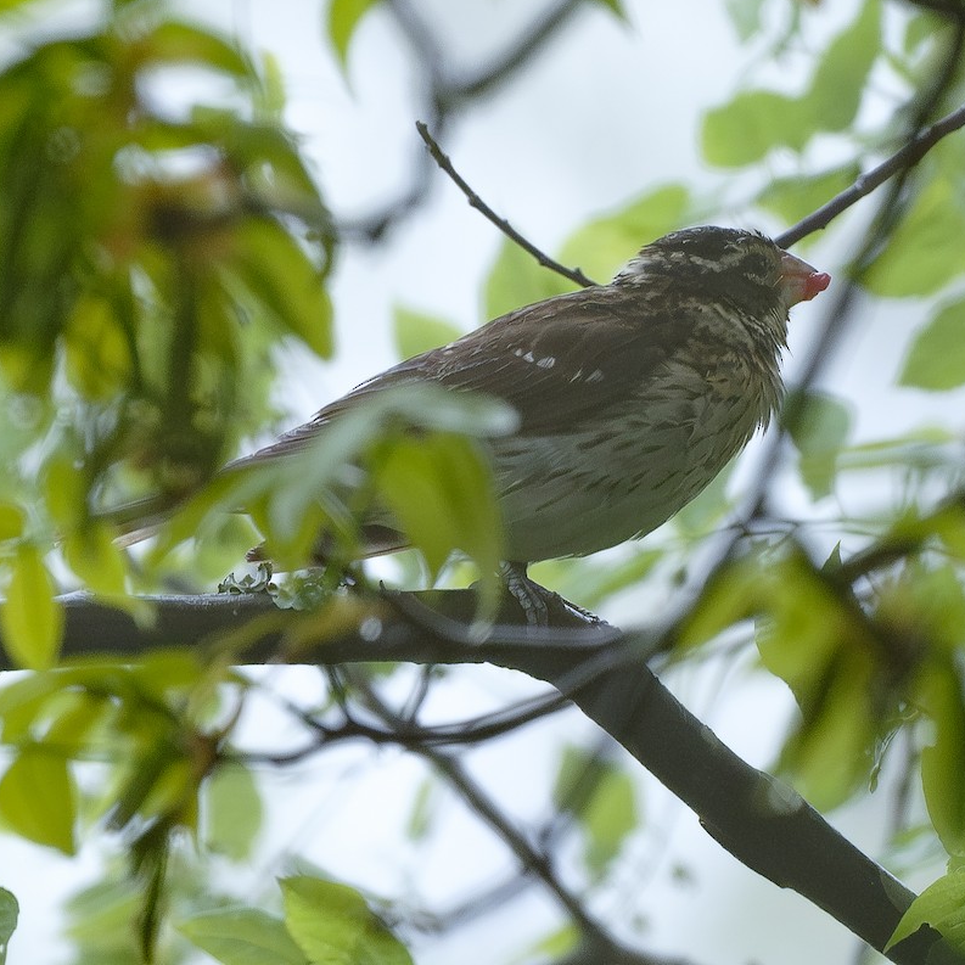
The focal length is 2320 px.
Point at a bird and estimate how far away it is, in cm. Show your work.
Pixel: (600, 396)
Opposite edges: (121, 542), (828, 279)
Size in pixels = sqrt((828 - 121)**2 + (542 - 279)**2) = 754 px
True size ~ 17.5 cm
Distance = focal length * true size / size in pixels = 2320 * 17.5 / 754 = 53.8 cm
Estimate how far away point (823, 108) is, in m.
0.572
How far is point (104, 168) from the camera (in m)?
0.285
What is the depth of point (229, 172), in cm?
29.4
